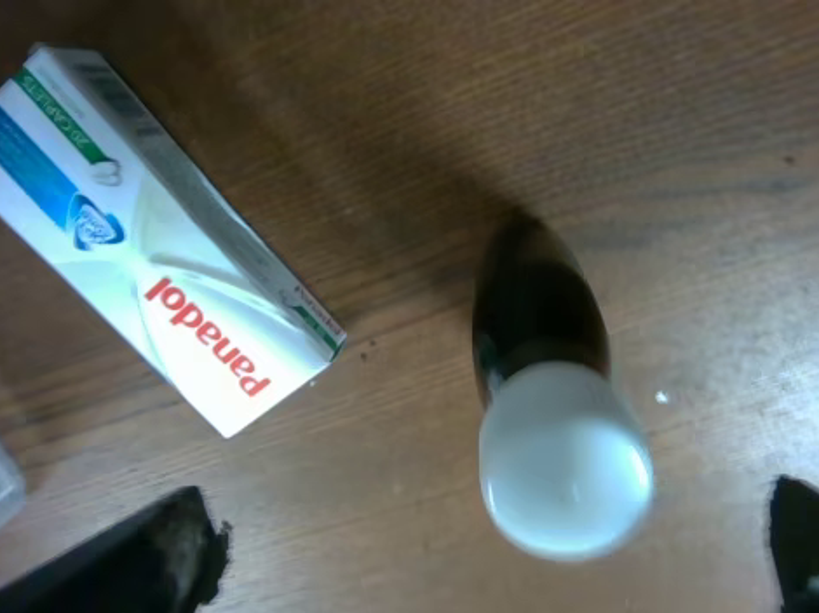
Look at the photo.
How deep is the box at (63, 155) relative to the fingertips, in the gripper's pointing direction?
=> That'd be 9.6 cm.
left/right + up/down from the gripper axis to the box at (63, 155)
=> The gripper should go 11.9 cm left and 4.4 cm up.
